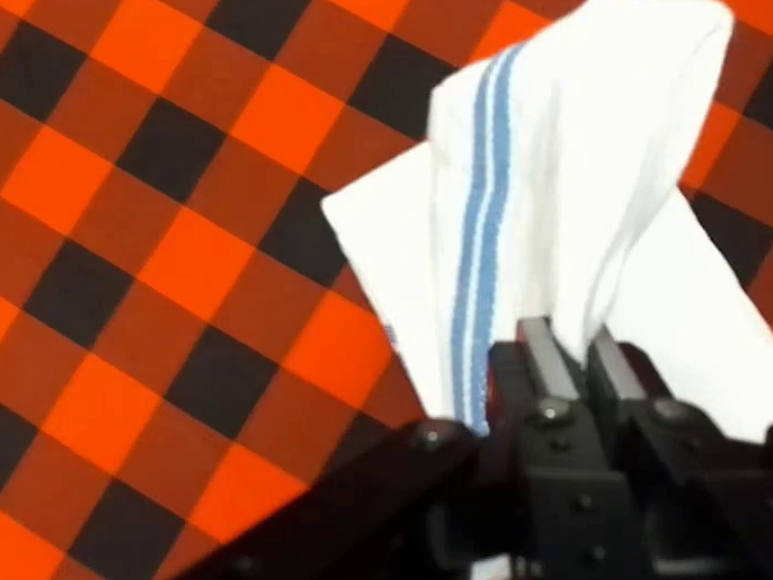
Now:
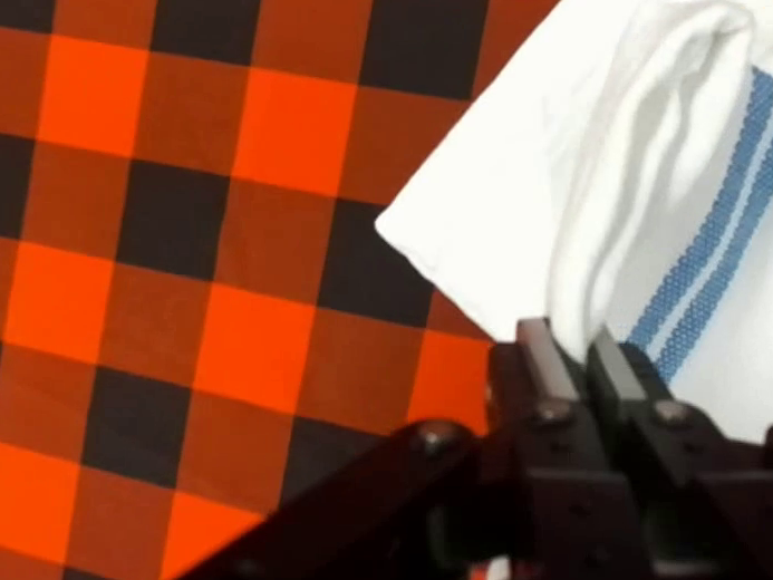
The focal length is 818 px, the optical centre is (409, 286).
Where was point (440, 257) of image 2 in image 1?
[364, 244]
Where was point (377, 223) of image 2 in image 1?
[327, 206]
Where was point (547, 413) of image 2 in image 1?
on the gripper
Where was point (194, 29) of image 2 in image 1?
[243, 24]
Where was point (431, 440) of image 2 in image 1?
on the gripper
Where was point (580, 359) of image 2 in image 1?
on the gripper
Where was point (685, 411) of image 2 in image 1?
on the gripper
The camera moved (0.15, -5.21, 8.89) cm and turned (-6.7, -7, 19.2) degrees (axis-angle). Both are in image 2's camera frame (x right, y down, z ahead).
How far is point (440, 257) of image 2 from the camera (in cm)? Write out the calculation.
Same point in image 1: (364, 244)
Lens distortion: small
Corrected for the turn = (364, 244) rotated by (6.7, 7, -19.2) degrees = (435, 150)
Disparity in y = 150 − 257 = -107 px
Pixels from centre = 150 − 286 = -136 px
Depth = (focal length × move down − pixels from centre × move ahead) ÷ disparity = (818 × (-5.21) − (-136) × 8.89) ÷ (-107) = (-4261.78 − (-1209.04)) ÷ (-107) = -3052.74 ÷ (-107) = 28.5 cm
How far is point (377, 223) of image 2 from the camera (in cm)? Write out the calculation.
Same point in image 1: (327, 206)
Lens distortion: small
Corrected for the turn = (327, 206) rotated by (6.7, 7, -19.2) degrees = (387, 126)
Disparity in y = 126 − 223 = -97 px
Pixels from centre = 126 − 286 = -160 px
Depth = (focal length × move down − pixels from centre × move ahead) ÷ disparity = (818 × (-5.21) − (-160) × 8.89) ÷ (-97) = (-4261.78 − (-1422.4)) ÷ (-97) = -2839.38 ÷ (-97) = 29.3 cm
